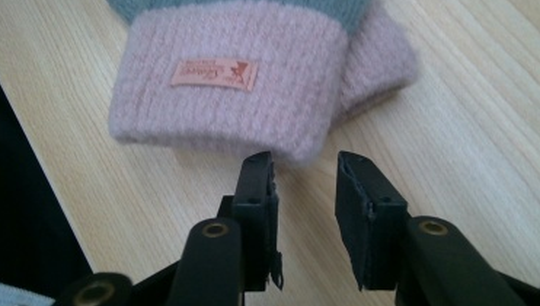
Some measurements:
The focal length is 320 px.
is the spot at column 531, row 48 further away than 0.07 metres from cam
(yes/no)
yes

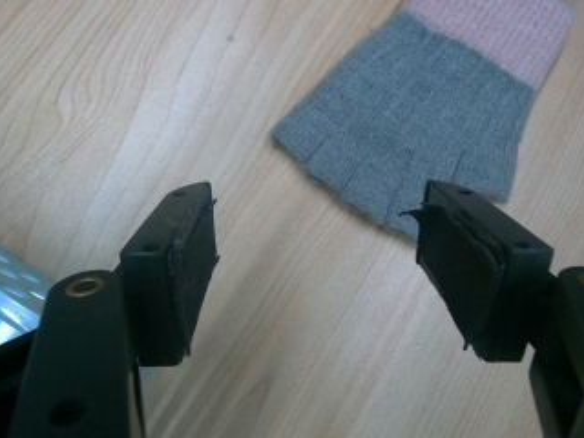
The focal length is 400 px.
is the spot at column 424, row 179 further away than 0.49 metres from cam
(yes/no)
no

